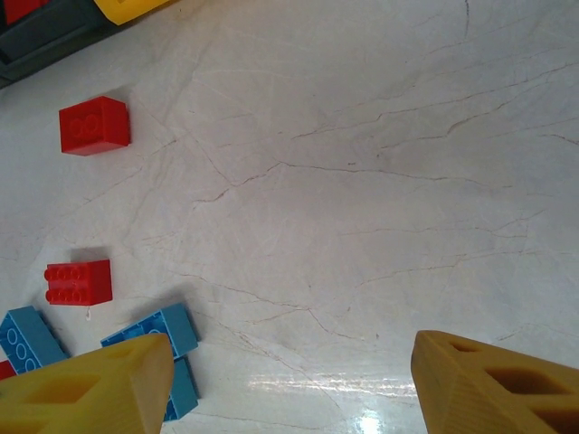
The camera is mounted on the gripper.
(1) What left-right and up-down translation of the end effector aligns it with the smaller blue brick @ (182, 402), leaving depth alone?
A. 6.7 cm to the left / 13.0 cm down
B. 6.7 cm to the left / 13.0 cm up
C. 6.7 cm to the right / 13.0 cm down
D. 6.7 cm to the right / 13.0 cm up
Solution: A. 6.7 cm to the left / 13.0 cm down
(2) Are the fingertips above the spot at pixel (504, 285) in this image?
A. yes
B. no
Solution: B. no
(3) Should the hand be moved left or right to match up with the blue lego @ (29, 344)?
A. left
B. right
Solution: A. left
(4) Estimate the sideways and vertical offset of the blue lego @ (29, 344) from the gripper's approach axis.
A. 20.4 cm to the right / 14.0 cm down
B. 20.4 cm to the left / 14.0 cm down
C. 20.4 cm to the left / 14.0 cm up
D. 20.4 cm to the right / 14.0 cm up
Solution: B. 20.4 cm to the left / 14.0 cm down
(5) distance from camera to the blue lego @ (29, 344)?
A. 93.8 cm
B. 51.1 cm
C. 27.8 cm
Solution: C. 27.8 cm
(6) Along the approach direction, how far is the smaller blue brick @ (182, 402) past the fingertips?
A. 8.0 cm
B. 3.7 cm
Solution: A. 8.0 cm
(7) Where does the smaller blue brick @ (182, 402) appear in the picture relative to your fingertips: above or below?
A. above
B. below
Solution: B. below
